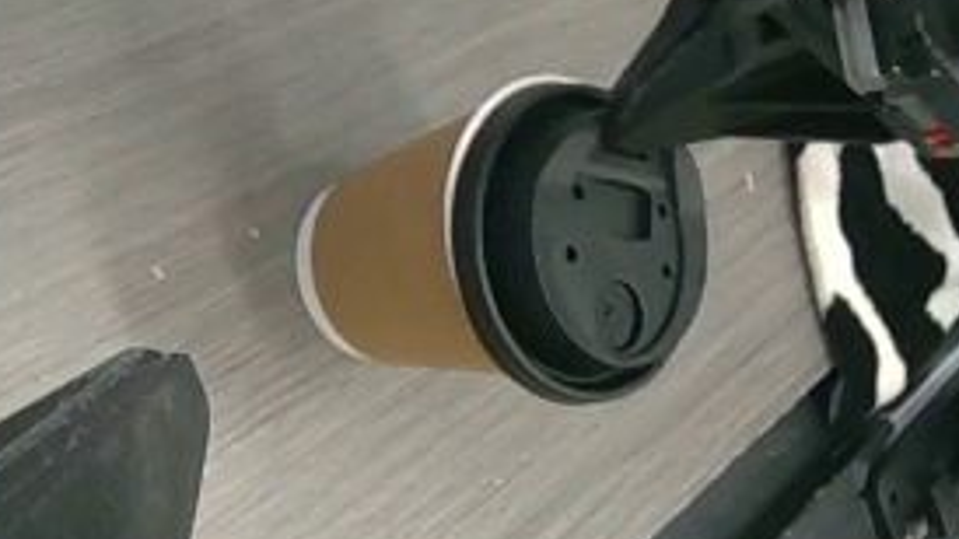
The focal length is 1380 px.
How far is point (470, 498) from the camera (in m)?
0.465
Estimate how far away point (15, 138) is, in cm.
36.7
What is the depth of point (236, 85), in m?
0.420
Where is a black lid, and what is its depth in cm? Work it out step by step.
Location: (579, 236)
Opposite edges: (579, 85), (579, 400)
Apparent size = 400 - 85 = 315 px
Real size ~ 8.5 cm
Depth = focal length * real size / apparent size = 1380 * 8.5 / 315 = 37.2 cm
